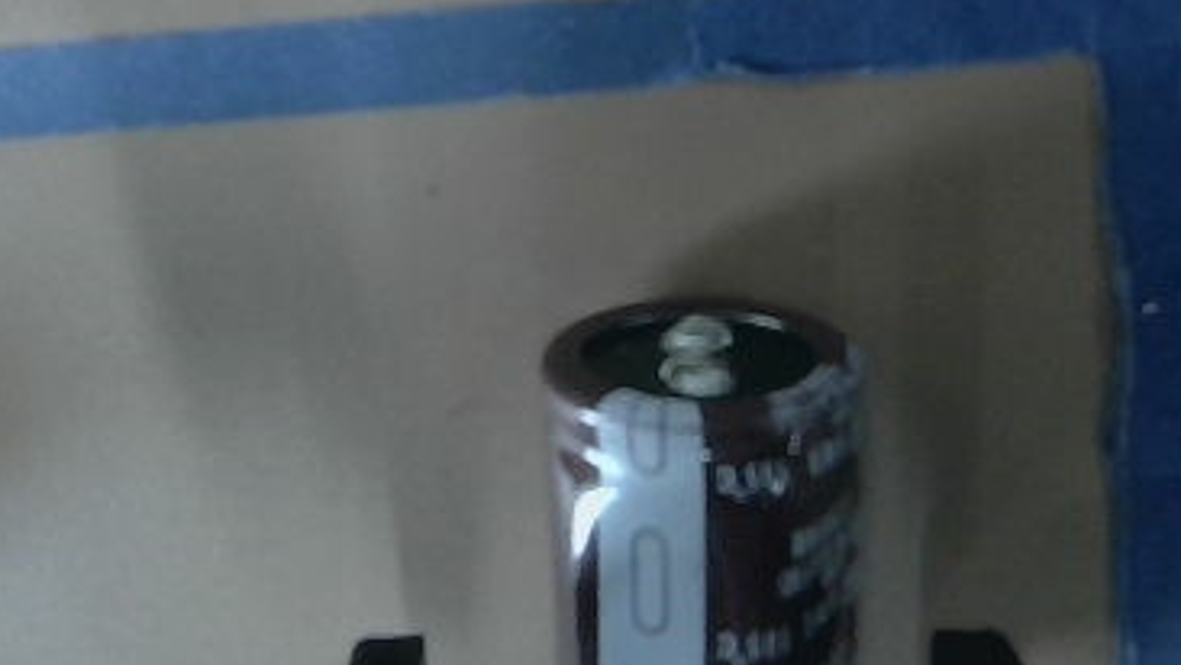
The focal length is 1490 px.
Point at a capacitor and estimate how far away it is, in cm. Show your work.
Location: (701, 418)
Opposite edges: (559, 608), (853, 596)
Span in the image = sqrt((853 - 559)^2 + (608 - 596)^2) = 294 px
True span ≈ 2.7 cm
Depth = focal length * true span / span in the image = 1490 * 2.7 / 294 = 13.7 cm
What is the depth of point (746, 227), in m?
0.152
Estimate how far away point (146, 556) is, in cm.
17.3
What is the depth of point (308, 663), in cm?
17.4
